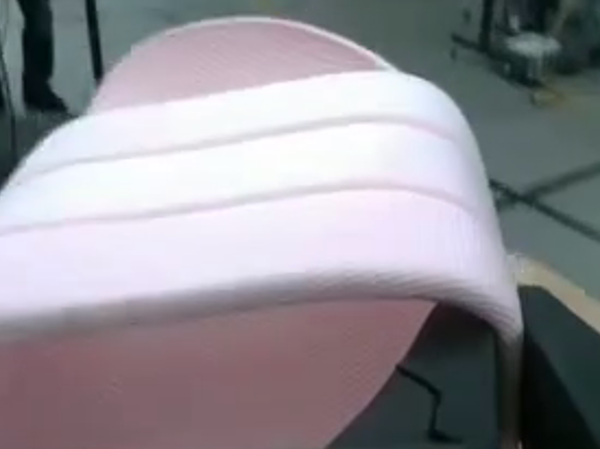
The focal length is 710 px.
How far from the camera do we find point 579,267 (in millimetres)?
2412

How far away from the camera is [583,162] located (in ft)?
10.295

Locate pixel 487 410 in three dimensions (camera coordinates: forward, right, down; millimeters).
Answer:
(66, 18, 18)

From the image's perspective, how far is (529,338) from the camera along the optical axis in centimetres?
8.4

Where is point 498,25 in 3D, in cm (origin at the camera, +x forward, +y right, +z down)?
(428.6, 124.6, -126.5)

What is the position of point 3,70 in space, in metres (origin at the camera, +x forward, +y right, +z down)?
(3.077, -1.148, -0.615)

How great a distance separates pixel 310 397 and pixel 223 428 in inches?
0.66

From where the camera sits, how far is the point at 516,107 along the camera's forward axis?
12.174 ft

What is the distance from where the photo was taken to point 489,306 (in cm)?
8.8

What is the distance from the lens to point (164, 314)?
9.4 cm

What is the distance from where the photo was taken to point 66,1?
3751 millimetres

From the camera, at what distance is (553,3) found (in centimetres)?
408.9

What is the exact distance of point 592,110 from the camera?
3672 mm
